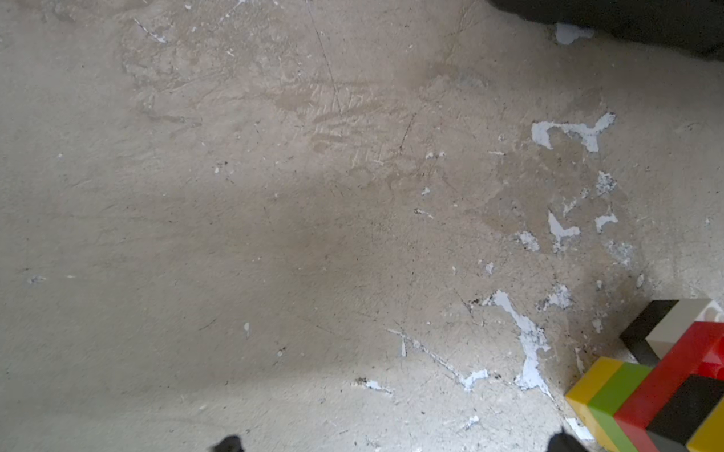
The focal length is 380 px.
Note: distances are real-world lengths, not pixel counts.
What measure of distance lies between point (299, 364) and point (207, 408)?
45 mm

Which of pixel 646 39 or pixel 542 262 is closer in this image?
pixel 542 262

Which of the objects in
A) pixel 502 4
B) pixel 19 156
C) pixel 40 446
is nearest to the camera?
pixel 40 446

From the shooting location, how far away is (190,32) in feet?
0.72

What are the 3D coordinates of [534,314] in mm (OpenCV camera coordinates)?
(98, 47, 205)

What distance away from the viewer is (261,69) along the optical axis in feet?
0.72

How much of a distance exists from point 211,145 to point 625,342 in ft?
0.82

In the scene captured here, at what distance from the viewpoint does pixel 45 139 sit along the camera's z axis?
0.672ft

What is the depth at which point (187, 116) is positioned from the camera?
212 mm

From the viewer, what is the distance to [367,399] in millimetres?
191

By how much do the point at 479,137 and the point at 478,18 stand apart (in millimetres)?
73

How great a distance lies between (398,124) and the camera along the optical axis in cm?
22.0

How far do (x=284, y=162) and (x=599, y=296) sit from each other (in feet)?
0.63

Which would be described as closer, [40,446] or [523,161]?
[40,446]

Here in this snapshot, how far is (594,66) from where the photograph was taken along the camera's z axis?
238 millimetres

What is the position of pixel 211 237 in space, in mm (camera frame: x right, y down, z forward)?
(-73, 6, 201)

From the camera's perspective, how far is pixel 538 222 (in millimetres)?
216

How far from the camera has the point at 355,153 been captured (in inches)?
8.46

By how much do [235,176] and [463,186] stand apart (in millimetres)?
123

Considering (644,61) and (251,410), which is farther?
(644,61)

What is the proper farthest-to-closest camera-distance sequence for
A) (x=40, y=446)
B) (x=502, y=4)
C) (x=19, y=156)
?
(x=502, y=4) → (x=19, y=156) → (x=40, y=446)

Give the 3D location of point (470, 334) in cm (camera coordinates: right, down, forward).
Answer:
(5.9, 5.5, 20.1)

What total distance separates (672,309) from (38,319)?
312 millimetres
